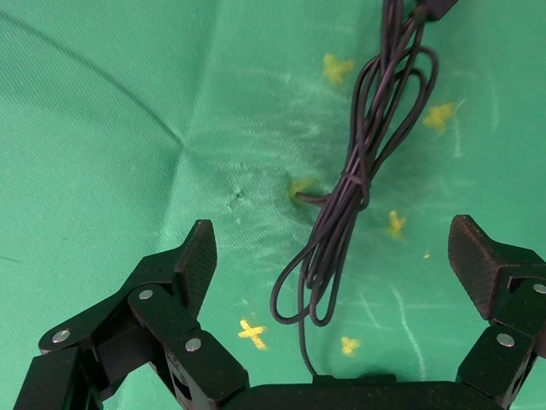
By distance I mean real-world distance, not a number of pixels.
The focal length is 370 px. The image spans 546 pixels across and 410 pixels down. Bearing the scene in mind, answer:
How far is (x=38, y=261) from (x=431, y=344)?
0.20 metres

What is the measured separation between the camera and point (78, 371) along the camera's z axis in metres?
0.08

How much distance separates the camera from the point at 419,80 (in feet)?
0.53

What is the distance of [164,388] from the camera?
0.20m

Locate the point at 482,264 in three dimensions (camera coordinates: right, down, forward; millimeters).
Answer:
(69, 20, 116)

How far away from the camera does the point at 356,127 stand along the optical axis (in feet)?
0.53

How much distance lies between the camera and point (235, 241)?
179 mm

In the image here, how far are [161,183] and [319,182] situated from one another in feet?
0.23

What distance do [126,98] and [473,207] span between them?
0.553 feet

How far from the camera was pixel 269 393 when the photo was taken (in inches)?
2.68

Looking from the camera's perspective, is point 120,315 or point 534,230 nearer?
point 120,315

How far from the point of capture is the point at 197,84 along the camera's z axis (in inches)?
6.27

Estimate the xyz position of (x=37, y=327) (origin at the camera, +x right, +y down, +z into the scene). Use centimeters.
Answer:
(-11.3, 6.0, 19.0)

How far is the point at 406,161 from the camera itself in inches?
6.75

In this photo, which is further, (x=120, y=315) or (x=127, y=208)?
(x=127, y=208)

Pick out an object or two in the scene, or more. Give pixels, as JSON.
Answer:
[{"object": "cord", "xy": [354, 179]}]

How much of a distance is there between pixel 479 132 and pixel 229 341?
0.16 metres

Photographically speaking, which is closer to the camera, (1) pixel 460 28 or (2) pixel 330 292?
(1) pixel 460 28
